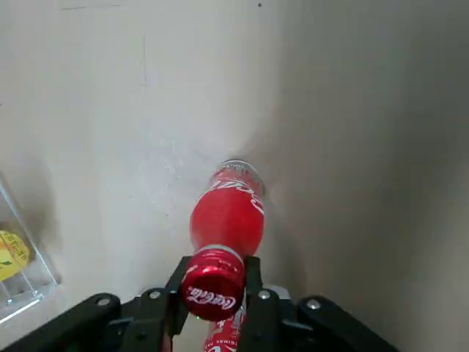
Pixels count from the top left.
The true width of the cap near (212, 287) is 1.0 inches.
The photo places the cap near (212, 287) at a depth of 4.7 inches.
